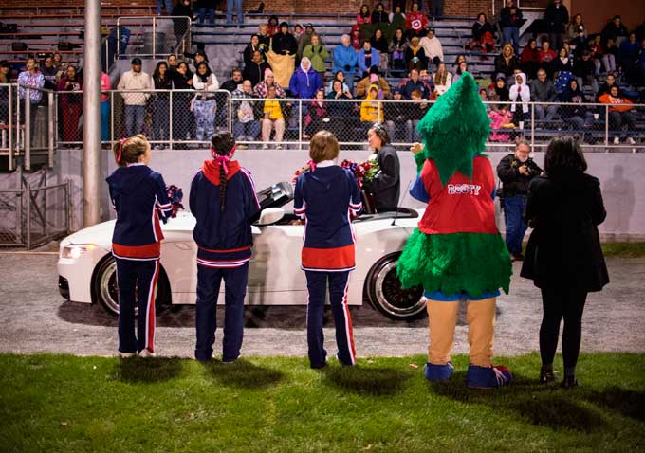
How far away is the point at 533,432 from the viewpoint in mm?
5547

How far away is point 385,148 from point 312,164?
2.31 metres

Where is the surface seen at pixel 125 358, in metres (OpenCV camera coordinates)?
(-1.62, 1.09, 7.25)

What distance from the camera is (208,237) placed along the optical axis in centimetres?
703

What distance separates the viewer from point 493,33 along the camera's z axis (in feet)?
74.8

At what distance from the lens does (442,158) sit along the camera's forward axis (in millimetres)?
6477

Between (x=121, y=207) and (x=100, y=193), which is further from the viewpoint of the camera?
(x=100, y=193)

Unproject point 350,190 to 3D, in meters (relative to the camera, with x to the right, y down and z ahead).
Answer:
(0.22, -0.28, 6.95)

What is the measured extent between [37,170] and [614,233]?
10974mm

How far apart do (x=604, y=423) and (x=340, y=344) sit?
2.17m

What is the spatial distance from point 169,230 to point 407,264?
3217 millimetres

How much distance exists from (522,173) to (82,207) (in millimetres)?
8259

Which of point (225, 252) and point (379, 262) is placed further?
point (379, 262)

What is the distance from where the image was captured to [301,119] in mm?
15953

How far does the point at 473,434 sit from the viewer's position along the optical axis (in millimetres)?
5504

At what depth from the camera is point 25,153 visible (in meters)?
15.2

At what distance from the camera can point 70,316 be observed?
31.0 feet

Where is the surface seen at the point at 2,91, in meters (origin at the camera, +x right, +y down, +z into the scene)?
(-5.50, -2.32, 15.13)

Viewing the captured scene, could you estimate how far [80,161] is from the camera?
16578mm

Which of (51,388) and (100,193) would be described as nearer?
(51,388)

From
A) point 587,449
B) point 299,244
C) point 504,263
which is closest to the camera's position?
point 587,449

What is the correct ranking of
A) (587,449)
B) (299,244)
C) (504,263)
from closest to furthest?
(587,449), (504,263), (299,244)

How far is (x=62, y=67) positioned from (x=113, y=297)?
36.9 feet
